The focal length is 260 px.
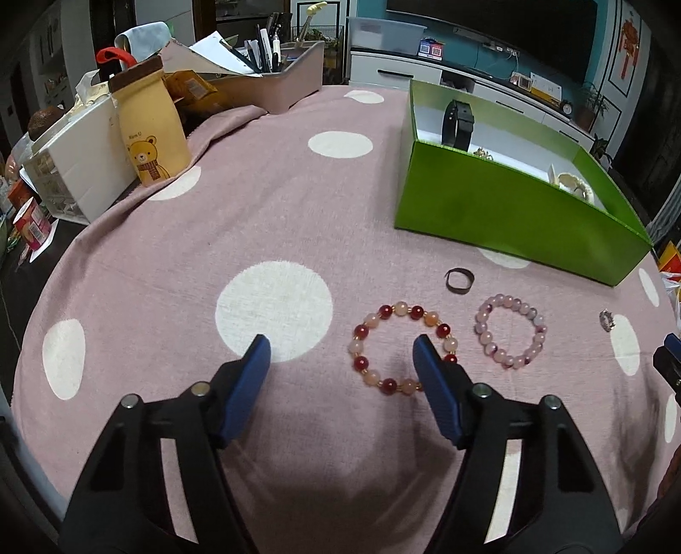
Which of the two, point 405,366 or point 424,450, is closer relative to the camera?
point 424,450

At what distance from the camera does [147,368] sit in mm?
120

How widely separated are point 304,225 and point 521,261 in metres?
0.181

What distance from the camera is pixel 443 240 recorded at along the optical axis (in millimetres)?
190

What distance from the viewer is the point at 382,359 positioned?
136 mm

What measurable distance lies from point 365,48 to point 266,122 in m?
1.561

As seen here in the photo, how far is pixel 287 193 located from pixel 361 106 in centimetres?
25.4

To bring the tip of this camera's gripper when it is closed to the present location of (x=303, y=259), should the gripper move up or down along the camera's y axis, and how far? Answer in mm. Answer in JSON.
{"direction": "up", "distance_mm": 42}

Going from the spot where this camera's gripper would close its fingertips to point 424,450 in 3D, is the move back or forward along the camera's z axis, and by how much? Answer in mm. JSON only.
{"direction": "back", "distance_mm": 25}

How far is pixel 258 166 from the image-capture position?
24.0cm

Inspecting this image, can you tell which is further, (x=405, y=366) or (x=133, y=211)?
(x=133, y=211)

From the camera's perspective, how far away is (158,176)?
8.64 inches

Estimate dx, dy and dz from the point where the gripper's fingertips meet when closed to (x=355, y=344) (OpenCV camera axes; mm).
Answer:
(9, 6, 9)

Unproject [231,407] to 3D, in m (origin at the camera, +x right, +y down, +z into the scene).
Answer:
(-0.034, 0.043, 0.068)

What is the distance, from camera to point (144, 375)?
11.7cm

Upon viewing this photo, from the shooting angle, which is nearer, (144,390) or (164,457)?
(164,457)

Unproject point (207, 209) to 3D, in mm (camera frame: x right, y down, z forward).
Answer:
(-115, -53, 201)

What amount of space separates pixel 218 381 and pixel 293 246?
0.116 metres

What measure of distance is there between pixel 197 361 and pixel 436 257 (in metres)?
0.171

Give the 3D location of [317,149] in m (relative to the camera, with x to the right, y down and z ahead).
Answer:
(-0.025, -0.130, 0.261)

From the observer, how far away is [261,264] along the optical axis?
170 millimetres

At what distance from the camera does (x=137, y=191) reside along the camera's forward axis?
0.209 meters

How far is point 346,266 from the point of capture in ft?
0.563

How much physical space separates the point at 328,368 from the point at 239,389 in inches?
2.45

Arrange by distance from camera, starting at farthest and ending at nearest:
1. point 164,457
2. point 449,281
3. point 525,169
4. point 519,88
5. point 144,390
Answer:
1. point 519,88
2. point 525,169
3. point 449,281
4. point 144,390
5. point 164,457

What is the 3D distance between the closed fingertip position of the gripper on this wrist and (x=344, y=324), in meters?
0.017

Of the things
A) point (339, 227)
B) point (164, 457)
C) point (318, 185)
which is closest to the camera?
point (164, 457)
